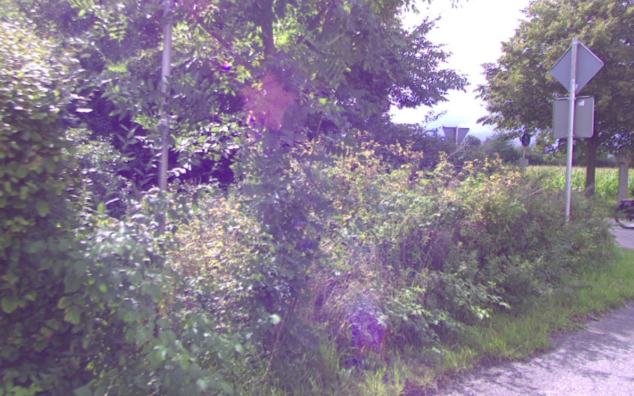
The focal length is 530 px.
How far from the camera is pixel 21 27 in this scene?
3061 millimetres

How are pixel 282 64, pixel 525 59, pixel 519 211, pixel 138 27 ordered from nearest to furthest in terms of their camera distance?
pixel 282 64, pixel 138 27, pixel 519 211, pixel 525 59

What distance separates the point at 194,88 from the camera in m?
3.49

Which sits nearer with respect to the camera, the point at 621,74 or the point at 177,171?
the point at 177,171

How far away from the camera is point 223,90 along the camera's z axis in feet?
11.9

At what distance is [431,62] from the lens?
13059 millimetres

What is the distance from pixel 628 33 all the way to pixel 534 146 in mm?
5997

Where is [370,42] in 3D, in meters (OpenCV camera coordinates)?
(0.38, -1.06, 3.75)

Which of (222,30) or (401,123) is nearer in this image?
(222,30)

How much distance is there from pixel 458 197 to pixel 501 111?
22017 millimetres

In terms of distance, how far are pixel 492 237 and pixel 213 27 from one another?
3.82 meters

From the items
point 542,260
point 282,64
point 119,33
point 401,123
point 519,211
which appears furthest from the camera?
point 401,123

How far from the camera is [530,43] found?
22281 mm

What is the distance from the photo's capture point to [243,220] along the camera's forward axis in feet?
12.0

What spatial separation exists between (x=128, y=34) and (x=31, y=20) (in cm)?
104

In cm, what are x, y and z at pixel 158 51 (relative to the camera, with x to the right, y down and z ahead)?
(-307, -273, 991)

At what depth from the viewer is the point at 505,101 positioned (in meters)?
22.7

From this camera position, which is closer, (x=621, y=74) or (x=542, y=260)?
(x=542, y=260)

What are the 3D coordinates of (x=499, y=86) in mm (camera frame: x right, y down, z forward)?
(7534, -4500, 22520)

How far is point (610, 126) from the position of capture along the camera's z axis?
21.3 metres

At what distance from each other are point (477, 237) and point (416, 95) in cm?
747

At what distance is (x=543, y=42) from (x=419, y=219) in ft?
74.1

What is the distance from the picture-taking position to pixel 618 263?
850 centimetres
